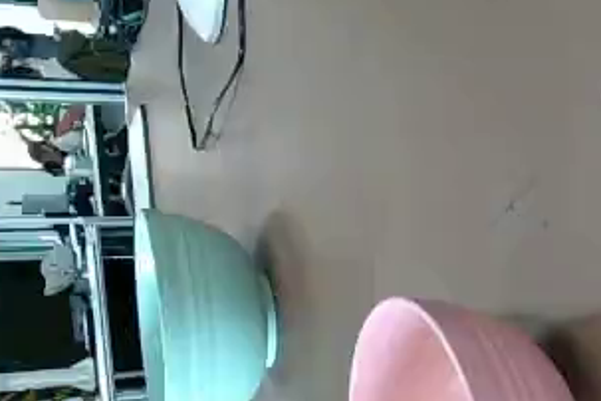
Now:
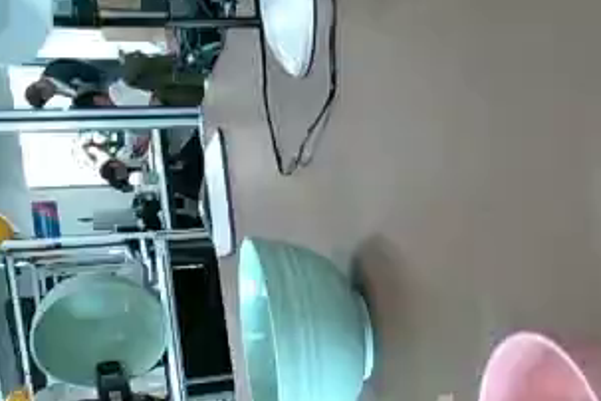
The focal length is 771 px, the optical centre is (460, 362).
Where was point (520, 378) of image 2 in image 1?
[390, 350]
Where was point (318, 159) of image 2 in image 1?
[229, 131]
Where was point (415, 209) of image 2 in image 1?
[317, 179]
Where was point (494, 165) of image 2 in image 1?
[392, 126]
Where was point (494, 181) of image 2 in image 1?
[391, 144]
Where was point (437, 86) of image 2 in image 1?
[339, 42]
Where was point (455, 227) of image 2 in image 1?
[353, 197]
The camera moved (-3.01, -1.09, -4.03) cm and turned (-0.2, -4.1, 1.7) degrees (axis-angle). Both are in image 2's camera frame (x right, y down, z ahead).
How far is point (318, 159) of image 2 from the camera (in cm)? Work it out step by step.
Match in image 1: (229, 131)
Lens distortion: small
Corrected for the turn = (229, 131) rotated by (0.2, 4.1, -1.7) degrees = (281, 138)
Parallax in x = 281 - 318 = -37 px
Pixels from centre = 281 - 460 = -179 px
Depth = (focal length * move right - pixels from centre * move ahead) / parallax = (771 * (-3.01) - (-179) * (-4.03)) / (-37) = (-2320.71 - 721.37) / (-37) = -3042.08 / (-37) = 82.2 cm
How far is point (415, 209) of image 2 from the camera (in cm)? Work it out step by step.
Match in image 1: (317, 179)
Lens distortion: small
Corrected for the turn = (317, 179) rotated by (0.2, 4.1, -1.7) degrees = (368, 182)
Parallax in x = 368 - 415 = -47 px
Pixels from centre = 368 - 460 = -92 px
Depth = (focal length * move right - pixels from centre * move ahead) / parallax = (771 * (-3.01) - (-92) * (-4.03)) / (-47) = (-2320.71 - 370.76) / (-47) = -2691.47 / (-47) = 57.3 cm
